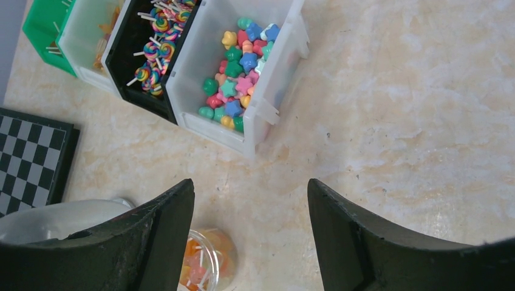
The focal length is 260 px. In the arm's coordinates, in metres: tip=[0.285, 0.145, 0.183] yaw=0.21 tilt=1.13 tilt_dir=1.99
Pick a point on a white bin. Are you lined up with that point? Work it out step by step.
White bin: at (220, 12)
Where the gripper would land if lowered vertically: (311, 195)
Offset right in the picture ≈ -0.089 m
Offset up in the picture ≈ 0.220 m
Picture right, in the arm's axes = (cos(yaw), sin(yaw)) = (cos(0.21), sin(0.21)) = (0.978, 0.208)
Picture up, in the arm's axes = (-sin(yaw), cos(yaw)) = (-0.208, 0.978)
Move = offset right × picture right + offset up × picture up = -0.089 × (0.978, 0.208) + 0.220 × (-0.208, 0.978) = (-0.133, 0.197) m
Target = tip + move = (0.285, 0.145) + (-0.133, 0.197) = (0.152, 0.342) m
Length of the move = √((-0.133)² + 0.197²) = 0.238 m
Lined up (within 0.02 m)? 0.238 ≥ 0.02, so no
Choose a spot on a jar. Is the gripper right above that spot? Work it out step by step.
Jar: at (208, 271)
Where the gripper would land if lowered vertically: (311, 195)
Offset right in the picture ≈ -0.108 m
Offset up in the picture ≈ -0.083 m
Picture right, in the arm's axes = (cos(yaw), sin(yaw)) = (cos(0.21), sin(0.21)) = (0.978, 0.208)
Picture up, in the arm's axes = (-sin(yaw), cos(yaw)) = (-0.208, 0.978)
Move = offset right × picture right + offset up × picture up = -0.108 × (0.978, 0.208) + (-0.083) × (-0.208, 0.978) = (-0.088, -0.104) m
Target = tip + move = (0.285, 0.145) + (-0.088, -0.104) = (0.197, 0.041) m
Length of the move = √((-0.088)² + (-0.104)²) = 0.136 m
Lined up (within 0.02 m)? 0.136 ≥ 0.02, so no
